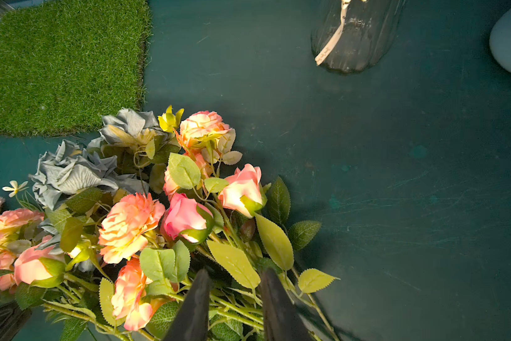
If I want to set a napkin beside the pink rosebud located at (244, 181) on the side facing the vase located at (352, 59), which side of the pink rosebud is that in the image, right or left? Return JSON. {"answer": "right"}
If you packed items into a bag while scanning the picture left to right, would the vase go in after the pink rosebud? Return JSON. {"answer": "yes"}
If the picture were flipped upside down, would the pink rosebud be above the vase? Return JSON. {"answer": "yes"}
